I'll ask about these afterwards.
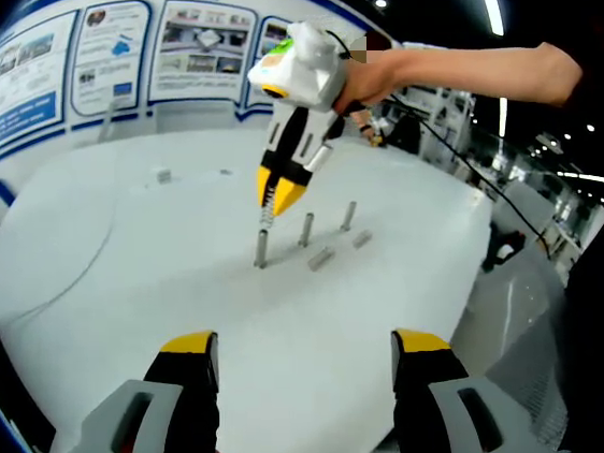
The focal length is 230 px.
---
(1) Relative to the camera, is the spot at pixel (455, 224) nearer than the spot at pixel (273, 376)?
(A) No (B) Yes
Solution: A
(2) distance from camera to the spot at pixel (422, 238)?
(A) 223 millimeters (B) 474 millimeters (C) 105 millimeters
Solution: B
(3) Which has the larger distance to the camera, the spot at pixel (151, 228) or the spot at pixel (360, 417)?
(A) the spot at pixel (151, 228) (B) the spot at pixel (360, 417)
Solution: A
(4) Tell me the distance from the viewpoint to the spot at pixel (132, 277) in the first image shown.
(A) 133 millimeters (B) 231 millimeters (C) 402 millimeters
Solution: B
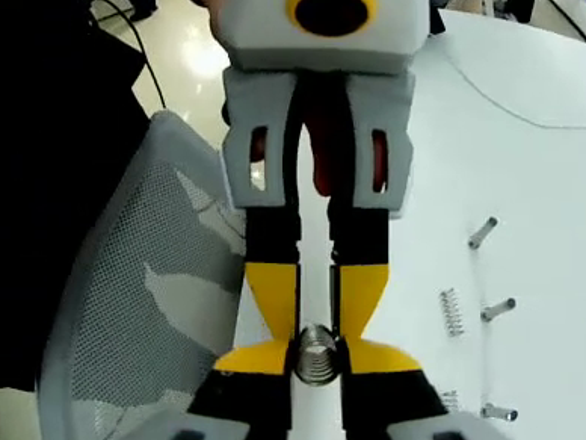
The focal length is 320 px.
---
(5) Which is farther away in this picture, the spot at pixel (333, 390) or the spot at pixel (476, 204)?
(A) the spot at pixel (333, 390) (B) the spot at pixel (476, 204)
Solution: B
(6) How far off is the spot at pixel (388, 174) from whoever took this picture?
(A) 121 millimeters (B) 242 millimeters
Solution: A
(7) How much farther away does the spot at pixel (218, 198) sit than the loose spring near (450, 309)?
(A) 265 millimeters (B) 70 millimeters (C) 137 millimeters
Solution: B
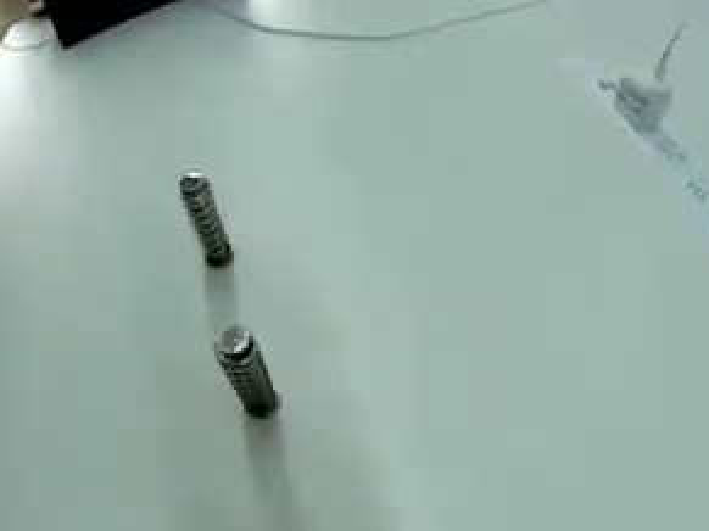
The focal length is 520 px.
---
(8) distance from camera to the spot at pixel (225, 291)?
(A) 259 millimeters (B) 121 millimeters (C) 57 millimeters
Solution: A
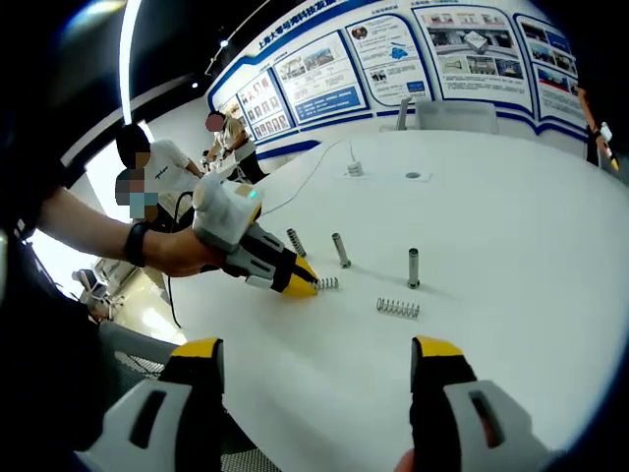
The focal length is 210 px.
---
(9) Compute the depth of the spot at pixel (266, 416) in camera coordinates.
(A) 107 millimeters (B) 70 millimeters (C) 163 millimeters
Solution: C
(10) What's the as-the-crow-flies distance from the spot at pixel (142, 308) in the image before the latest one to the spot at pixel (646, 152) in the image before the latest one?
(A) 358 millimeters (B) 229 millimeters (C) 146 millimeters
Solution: A
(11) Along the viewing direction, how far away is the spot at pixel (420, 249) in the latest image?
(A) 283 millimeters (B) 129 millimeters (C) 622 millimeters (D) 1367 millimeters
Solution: A
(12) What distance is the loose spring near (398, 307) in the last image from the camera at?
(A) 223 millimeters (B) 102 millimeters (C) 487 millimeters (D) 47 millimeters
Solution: A
